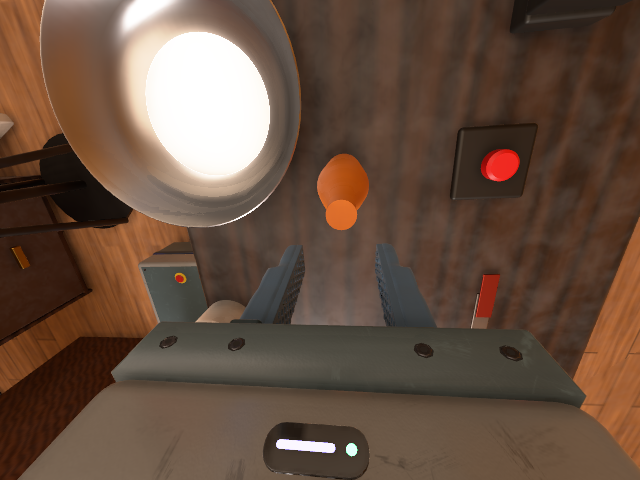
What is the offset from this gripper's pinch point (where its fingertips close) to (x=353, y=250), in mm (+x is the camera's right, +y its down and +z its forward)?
(44, 6, 265)

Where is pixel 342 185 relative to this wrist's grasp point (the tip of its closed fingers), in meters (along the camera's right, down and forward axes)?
(0.005, -0.053, 0.030)

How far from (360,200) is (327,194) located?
0.03 metres

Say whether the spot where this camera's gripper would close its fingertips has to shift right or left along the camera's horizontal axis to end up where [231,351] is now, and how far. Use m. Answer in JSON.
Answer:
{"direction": "left", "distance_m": 0.037}

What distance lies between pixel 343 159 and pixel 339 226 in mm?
116

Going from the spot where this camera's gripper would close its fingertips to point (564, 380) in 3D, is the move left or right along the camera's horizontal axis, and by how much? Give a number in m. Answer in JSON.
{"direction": "right", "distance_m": 0.041}

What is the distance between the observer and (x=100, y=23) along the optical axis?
0.986ft

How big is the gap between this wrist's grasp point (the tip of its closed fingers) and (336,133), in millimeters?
261

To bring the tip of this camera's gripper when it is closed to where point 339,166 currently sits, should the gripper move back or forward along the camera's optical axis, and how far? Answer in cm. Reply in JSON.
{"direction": "forward", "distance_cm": 7.0}

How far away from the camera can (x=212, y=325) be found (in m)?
0.08

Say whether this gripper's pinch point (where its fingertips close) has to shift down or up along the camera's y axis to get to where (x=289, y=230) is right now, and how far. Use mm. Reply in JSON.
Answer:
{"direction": "up", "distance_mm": 28}

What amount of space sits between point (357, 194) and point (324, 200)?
0.089 ft

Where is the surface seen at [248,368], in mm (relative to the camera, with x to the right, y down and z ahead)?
(-18, 32, 63)

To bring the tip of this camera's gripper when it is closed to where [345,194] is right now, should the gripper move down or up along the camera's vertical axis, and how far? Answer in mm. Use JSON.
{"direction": "up", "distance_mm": 43}

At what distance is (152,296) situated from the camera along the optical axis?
106.5 cm

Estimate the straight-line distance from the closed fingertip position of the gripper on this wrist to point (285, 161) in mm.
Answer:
191

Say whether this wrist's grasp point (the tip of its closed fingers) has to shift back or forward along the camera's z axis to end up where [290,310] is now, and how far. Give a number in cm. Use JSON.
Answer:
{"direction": "back", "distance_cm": 3.8}

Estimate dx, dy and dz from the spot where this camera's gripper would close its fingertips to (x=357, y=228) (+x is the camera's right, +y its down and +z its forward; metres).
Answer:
(0.049, -0.030, 0.250)

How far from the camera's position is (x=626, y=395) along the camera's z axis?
1343 millimetres

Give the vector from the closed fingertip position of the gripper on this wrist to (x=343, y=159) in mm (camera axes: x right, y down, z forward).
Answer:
(11, -92, 91)
